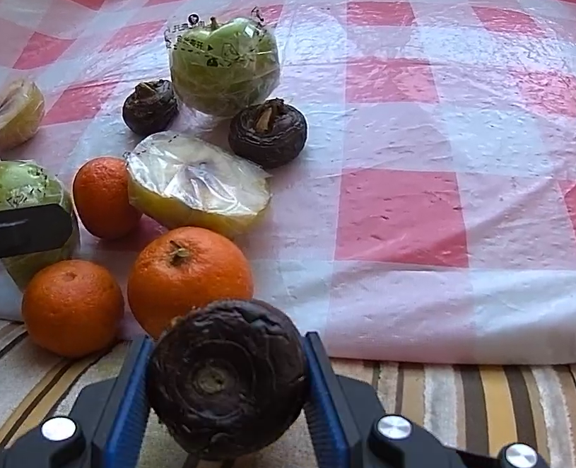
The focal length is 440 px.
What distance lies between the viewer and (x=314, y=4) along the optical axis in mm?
349

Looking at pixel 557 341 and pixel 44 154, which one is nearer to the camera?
pixel 557 341

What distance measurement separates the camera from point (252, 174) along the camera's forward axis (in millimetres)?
190

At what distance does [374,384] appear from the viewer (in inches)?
5.60

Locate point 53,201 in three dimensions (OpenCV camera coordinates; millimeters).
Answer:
(-97, -14, 162)

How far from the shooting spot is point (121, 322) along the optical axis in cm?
16.0

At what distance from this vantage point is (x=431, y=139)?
0.216 meters

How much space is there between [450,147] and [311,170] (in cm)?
7.4

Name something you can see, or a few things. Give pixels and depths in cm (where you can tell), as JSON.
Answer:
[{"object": "wrapped whole green fruit", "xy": [225, 65], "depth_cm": 20.3}, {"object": "dark water chestnut", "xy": [227, 379]}]

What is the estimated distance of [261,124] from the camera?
205 mm

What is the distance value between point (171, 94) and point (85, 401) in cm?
20.6

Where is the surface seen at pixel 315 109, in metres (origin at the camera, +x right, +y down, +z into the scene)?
(0.017, -0.072, 0.244)

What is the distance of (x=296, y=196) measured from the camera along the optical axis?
0.202 metres

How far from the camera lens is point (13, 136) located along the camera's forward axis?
253 millimetres

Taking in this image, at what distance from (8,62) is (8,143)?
19.3cm

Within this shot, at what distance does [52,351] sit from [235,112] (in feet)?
0.494

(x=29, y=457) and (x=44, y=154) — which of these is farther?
(x=44, y=154)

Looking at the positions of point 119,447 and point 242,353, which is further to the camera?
point 242,353
